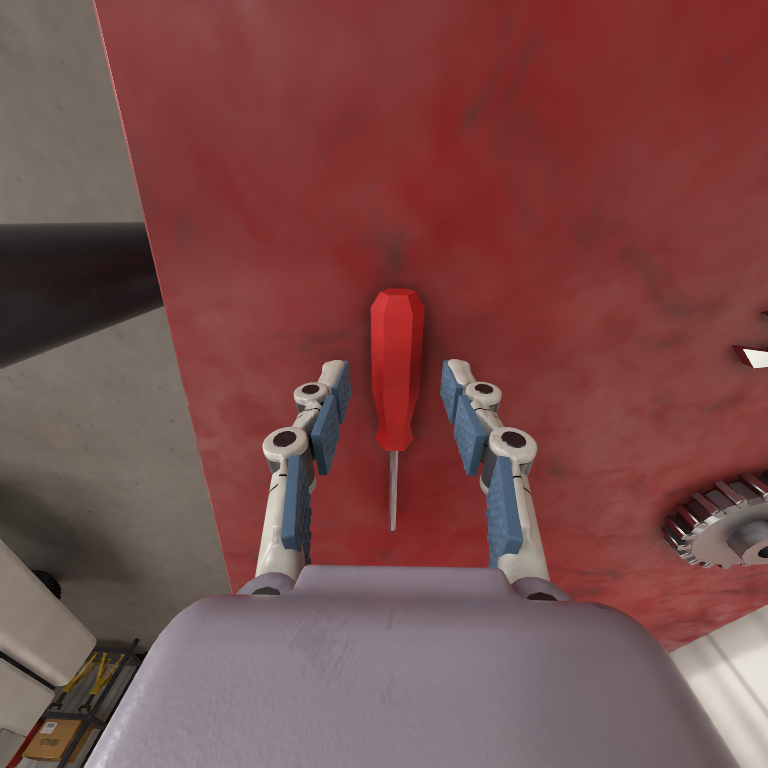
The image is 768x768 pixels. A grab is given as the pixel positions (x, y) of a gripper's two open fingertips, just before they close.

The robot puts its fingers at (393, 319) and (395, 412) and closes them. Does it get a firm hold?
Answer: No

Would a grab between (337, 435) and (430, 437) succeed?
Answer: No

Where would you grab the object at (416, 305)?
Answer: [[354, 370], [436, 371]]

